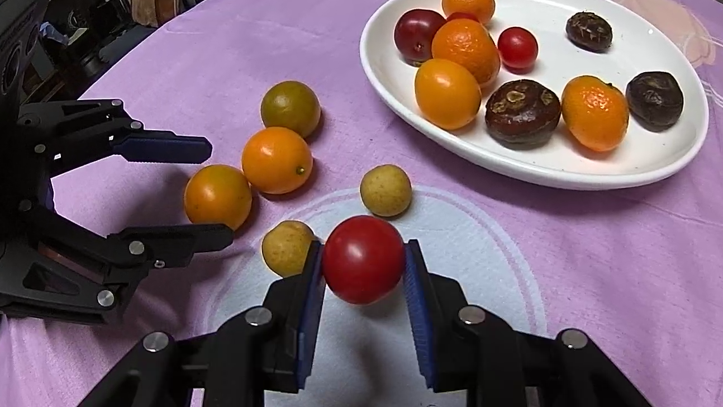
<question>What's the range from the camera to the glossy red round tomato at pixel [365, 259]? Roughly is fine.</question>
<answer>Estimated at 0.11 m.</answer>
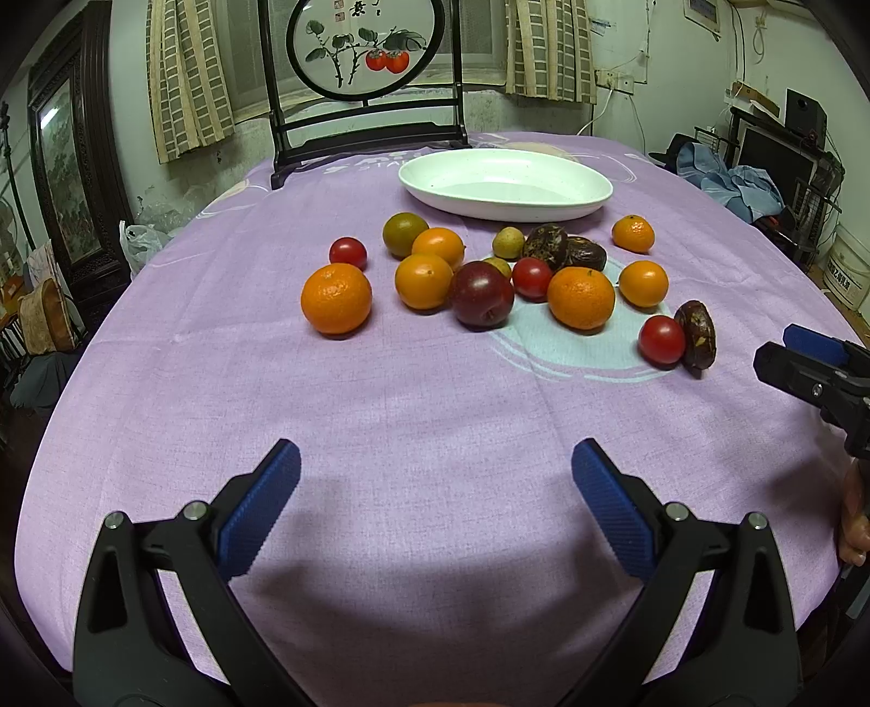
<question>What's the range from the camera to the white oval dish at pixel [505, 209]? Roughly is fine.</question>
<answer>Estimated at 0.27 m.</answer>
